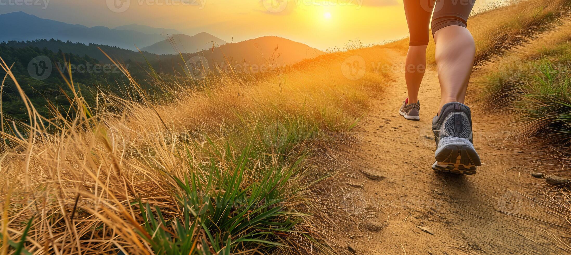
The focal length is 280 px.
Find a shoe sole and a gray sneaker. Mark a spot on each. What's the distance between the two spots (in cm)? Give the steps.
Shoe sole: at (457, 158), depth: about 65.0 cm
Gray sneaker: at (454, 140), depth: about 64.5 cm
Gap in the image plane: about 4.2 cm
Depth gap = 65.0 - 64.5 = 0.5 cm
Straight-line distance = sqrt(gap in the image plane^2 + depth gap^2) = sqrt(4.2^2 + 0.5^2) = 4.2 cm
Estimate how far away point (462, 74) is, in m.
0.705
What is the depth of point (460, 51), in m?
0.713
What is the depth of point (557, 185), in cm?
68.0
